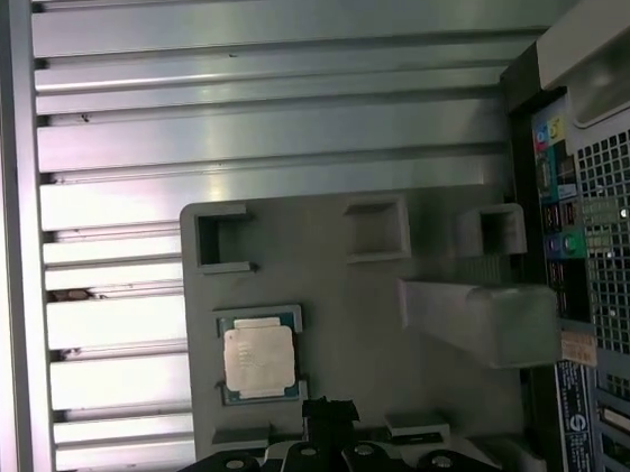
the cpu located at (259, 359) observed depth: 11 in
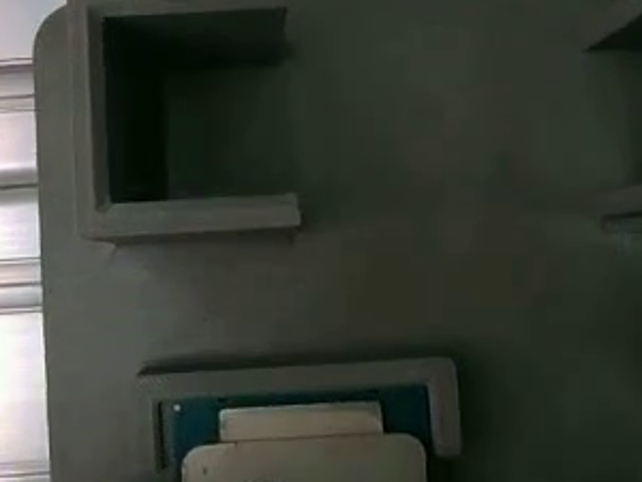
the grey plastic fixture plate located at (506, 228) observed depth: 7 in
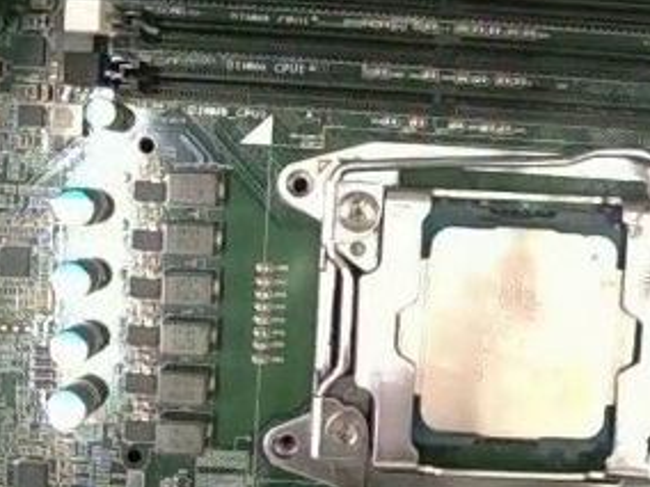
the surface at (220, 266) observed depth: 8 in
